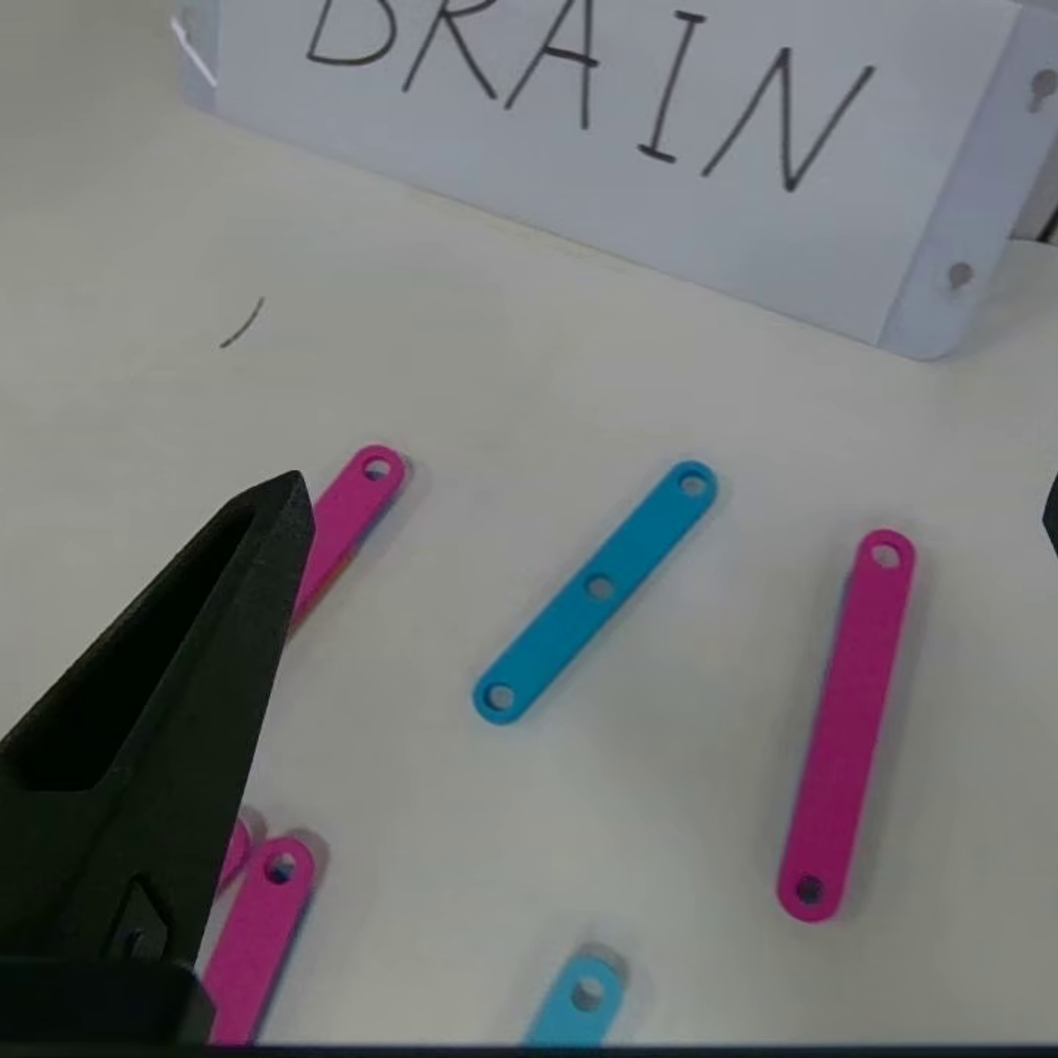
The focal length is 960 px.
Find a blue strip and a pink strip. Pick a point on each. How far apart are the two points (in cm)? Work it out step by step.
Blue strip: pixel (616, 570), depth ~ 33.1 cm
Pink strip: pixel (830, 795), depth ~ 29.8 cm
Gap across the image ~ 9.6 cm
Depth gap = 33.1 - 29.8 = 3.3 cm
Straight-line distance = sqrt(gap across the image**2 + depth gap**2) = sqrt(9.6**2 + 3.3**2) = 10.2 cm
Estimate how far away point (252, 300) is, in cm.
38.4
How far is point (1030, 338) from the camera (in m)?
0.375
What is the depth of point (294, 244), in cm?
39.5
